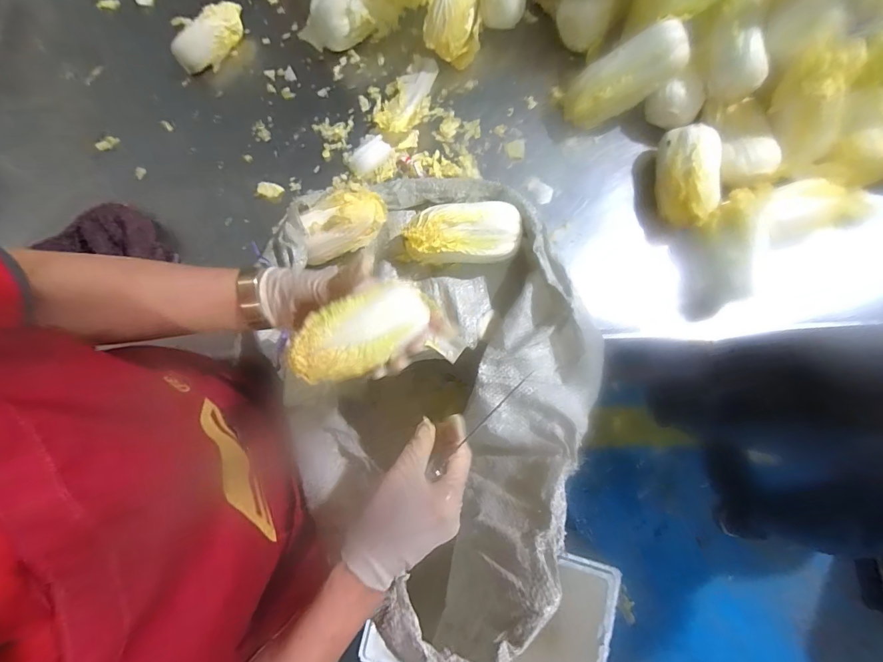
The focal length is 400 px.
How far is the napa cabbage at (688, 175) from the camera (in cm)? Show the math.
Endpoints: (688, 124), (687, 226)
Actual size: about 13.7 cm
Apparent size = sqrt((688 - 687)^2 + (226 - 124)^2) = 102 px
Distance = focal length * actual size / apparent size = 400 * 13.7 / 102 = 53.7 cm
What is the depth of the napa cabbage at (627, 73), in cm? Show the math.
Endpoints: (564, 117), (688, 34)
Actual size: about 20.3 cm
Apparent size = sqrt((688 - 564)^2 + (117 - 34)^2) = 149 px
Distance = focal length * actual size / apparent size = 400 * 20.3 / 149 = 54.5 cm
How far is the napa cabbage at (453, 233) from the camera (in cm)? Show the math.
Endpoints: (401, 236), (522, 231)
Actual size: about 16.0 cm
Apparent size = sqrt((522 - 401)^2 + (236 - 231)^2) = 121 px
Distance = focal length * actual size / apparent size = 400 * 16.0 / 121 = 52.9 cm
